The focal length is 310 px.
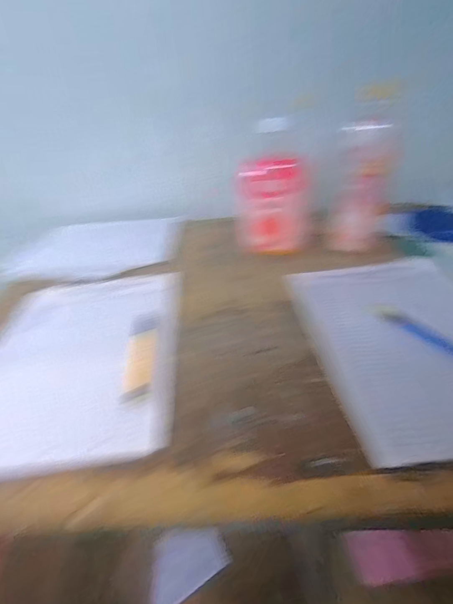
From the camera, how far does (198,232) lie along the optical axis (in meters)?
0.540

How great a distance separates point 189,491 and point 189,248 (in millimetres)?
392

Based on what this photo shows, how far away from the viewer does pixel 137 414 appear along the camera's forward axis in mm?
281

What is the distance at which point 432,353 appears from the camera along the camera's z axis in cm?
32.2

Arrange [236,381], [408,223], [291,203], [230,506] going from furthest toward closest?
[408,223]
[291,203]
[236,381]
[230,506]

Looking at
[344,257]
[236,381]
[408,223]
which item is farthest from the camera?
[408,223]

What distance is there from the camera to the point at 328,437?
25.2 centimetres

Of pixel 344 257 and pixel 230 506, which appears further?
pixel 344 257

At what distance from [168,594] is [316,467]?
668 mm

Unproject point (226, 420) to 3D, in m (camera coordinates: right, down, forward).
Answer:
(0.000, 0.106, 0.274)

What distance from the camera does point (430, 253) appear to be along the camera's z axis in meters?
0.471

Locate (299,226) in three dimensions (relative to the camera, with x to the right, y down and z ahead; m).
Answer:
(0.112, -0.117, 0.474)

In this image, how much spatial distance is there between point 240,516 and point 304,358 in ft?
0.508

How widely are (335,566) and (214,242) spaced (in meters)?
0.720

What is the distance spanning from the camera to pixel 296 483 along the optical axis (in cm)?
23.0

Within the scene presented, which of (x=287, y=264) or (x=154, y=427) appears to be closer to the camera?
(x=154, y=427)

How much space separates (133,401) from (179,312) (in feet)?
0.436

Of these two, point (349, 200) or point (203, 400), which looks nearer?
point (203, 400)

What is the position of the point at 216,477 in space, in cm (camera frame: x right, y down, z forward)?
(-0.8, 13.6, 23.7)

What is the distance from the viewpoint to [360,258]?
51.2 centimetres

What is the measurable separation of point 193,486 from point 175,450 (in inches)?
1.20

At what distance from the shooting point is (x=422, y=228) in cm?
60.0

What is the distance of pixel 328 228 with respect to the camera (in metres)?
0.504
